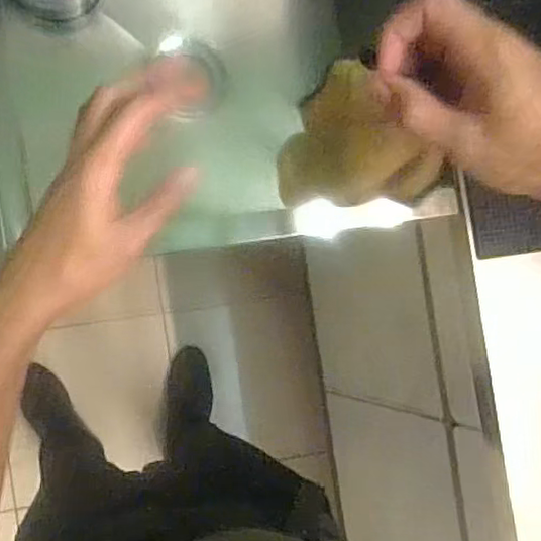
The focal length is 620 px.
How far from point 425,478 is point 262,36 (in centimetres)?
85.0

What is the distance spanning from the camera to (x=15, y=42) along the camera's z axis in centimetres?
90.2

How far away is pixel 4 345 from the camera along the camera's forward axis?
363 millimetres

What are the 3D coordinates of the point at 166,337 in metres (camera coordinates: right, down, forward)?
(-0.259, 0.169, 1.511)

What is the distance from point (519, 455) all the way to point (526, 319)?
15.6 cm

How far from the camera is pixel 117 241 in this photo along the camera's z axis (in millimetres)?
381

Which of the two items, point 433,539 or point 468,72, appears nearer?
point 468,72

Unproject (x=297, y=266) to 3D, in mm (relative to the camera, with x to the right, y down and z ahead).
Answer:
(63, -4, 1575)

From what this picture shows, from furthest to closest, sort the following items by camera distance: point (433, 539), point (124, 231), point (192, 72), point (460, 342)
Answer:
1. point (433, 539)
2. point (192, 72)
3. point (460, 342)
4. point (124, 231)

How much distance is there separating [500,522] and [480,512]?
0.08m

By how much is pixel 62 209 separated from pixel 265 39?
0.88 m

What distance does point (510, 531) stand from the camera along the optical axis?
0.73 m

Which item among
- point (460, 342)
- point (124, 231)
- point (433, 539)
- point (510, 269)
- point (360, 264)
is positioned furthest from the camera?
point (360, 264)

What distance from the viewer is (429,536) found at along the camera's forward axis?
110.3 centimetres

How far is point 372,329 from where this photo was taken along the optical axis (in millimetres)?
1338

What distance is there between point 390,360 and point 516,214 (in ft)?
2.12

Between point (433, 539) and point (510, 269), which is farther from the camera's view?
point (433, 539)

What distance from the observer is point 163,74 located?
3.132 feet

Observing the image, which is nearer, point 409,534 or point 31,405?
point 409,534

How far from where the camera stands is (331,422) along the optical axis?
57.78 inches

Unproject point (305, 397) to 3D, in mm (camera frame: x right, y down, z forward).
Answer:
(87, 331, 1601)

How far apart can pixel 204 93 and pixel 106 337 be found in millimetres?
716

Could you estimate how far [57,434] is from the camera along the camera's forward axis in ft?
4.59
